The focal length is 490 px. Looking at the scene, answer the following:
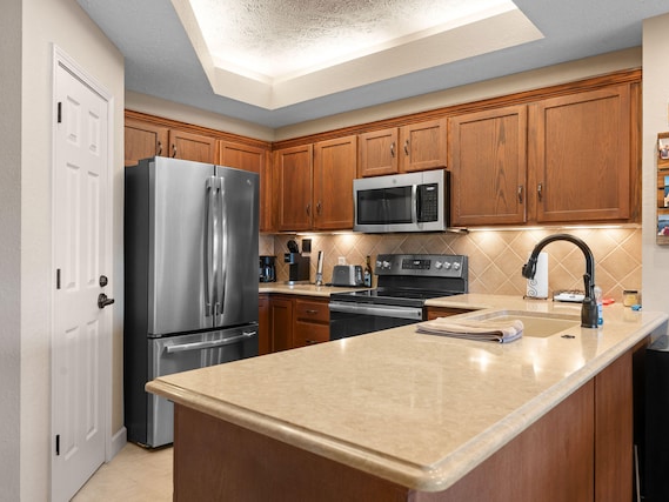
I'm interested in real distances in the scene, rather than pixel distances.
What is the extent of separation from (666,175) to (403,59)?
175 cm

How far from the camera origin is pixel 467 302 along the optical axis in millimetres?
3019

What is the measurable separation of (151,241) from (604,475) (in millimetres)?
2536

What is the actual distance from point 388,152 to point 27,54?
255cm

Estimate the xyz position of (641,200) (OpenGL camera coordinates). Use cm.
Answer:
(174, 29, -277)

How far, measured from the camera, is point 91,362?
8.38ft

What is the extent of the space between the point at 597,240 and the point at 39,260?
10.3 ft

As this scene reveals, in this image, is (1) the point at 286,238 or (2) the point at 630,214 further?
(1) the point at 286,238

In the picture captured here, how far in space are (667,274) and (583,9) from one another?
139 centimetres

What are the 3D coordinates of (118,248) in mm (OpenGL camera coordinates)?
(-1287, 14, -2910)

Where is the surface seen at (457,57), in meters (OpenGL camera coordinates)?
(0.78, 1.22, -3.08)

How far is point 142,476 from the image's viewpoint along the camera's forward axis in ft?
8.52

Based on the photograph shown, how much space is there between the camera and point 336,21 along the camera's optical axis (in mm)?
3191

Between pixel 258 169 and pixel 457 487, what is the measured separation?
159 inches

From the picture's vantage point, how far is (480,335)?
161 cm

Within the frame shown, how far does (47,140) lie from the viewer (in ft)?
6.78

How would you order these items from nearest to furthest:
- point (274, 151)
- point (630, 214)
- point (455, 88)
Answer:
point (630, 214), point (455, 88), point (274, 151)

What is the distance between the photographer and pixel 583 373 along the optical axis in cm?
120

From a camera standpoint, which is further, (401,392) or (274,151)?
(274,151)

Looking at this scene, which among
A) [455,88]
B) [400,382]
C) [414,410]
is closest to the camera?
[414,410]

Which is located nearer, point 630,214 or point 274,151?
point 630,214

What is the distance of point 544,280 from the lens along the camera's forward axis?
321 centimetres

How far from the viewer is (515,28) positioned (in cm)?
284
